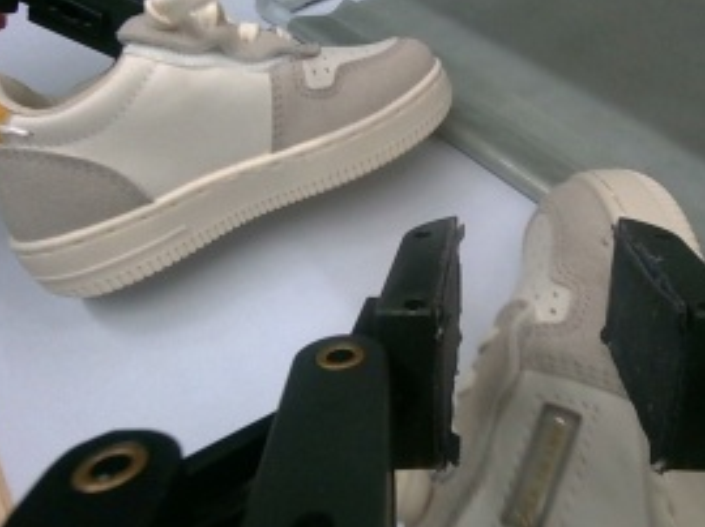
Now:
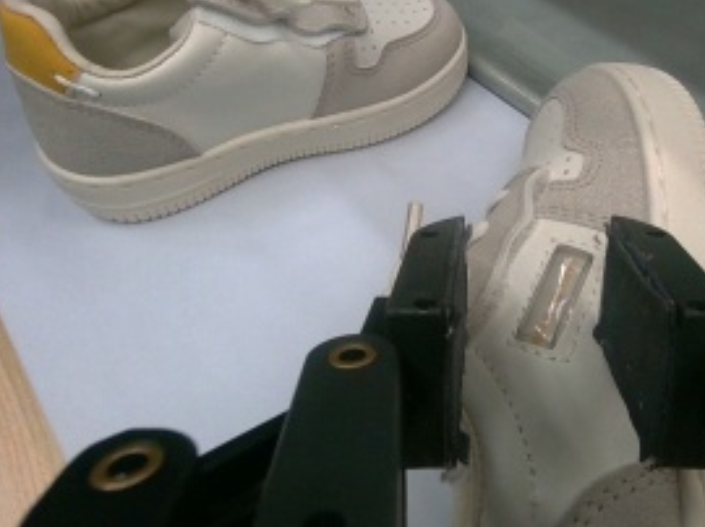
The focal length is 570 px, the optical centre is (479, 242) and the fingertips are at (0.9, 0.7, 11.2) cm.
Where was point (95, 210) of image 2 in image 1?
[55, 284]
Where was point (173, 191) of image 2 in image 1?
[131, 249]
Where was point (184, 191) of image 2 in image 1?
[143, 249]
